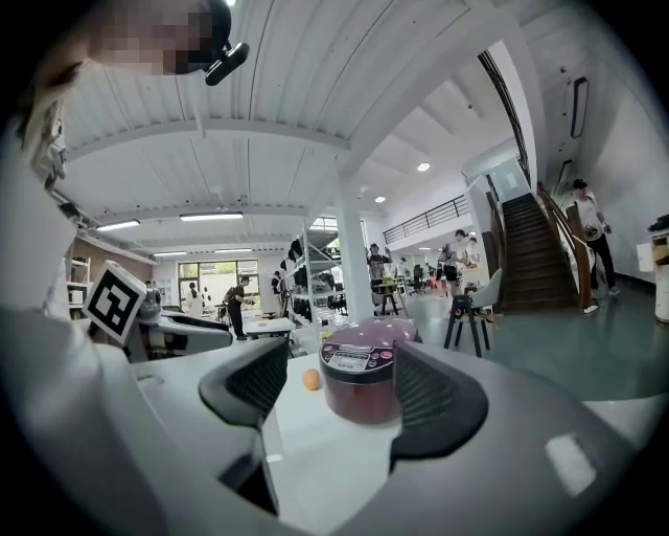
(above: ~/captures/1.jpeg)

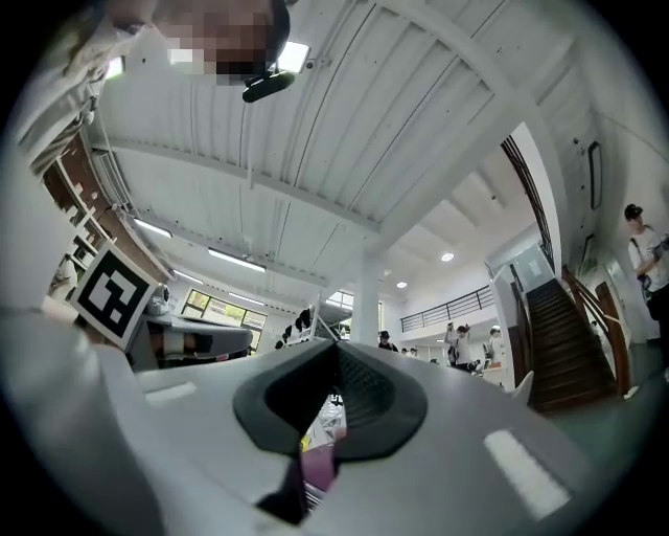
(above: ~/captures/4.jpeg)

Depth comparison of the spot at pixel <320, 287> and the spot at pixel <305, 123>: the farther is the spot at pixel <320, 287>.
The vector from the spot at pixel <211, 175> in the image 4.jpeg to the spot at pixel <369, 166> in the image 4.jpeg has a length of 204 cm.
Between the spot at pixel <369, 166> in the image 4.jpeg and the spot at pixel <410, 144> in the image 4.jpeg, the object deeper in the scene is the spot at pixel <369, 166> in the image 4.jpeg.
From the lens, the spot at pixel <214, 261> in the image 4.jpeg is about 352 cm away.
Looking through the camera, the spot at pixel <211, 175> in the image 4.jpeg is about 160 cm away.
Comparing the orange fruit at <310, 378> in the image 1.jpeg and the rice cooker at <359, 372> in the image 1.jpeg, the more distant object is the orange fruit.
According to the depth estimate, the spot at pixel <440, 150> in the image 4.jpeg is 114 cm from the camera.
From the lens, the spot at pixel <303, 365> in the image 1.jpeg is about 68 cm away.
